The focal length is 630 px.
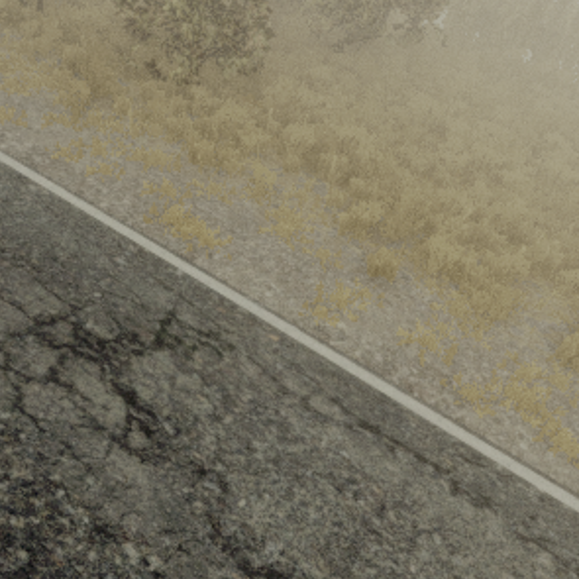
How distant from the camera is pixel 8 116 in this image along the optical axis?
8497 mm

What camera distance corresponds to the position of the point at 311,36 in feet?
47.2

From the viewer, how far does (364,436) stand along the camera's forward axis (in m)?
5.55

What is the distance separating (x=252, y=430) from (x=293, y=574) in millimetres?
1247

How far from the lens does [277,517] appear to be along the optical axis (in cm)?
463

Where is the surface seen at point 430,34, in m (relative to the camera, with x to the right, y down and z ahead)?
(3.45, -6.41, 16.57)

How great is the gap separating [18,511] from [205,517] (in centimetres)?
130

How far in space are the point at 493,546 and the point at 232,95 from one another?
8.62 metres

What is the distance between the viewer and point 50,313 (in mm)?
5610

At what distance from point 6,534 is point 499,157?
375 inches

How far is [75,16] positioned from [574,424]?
10.4m

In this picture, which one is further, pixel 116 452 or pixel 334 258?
pixel 334 258

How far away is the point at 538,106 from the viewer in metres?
14.2

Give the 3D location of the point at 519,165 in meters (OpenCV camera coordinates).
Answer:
(3.92, -2.14, 11.58)

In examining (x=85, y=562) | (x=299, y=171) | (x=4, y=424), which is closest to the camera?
(x=85, y=562)

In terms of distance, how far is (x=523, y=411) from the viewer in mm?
6584

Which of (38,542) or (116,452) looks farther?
(116,452)

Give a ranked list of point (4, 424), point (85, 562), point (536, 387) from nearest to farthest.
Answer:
point (85, 562) < point (4, 424) < point (536, 387)

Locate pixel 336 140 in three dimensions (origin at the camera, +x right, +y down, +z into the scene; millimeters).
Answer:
(714, -2445, 10590)

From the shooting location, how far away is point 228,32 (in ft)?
34.7

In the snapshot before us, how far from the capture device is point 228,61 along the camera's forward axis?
35.9 ft

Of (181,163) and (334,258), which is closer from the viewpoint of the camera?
(334,258)

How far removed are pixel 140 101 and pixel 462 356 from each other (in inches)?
256
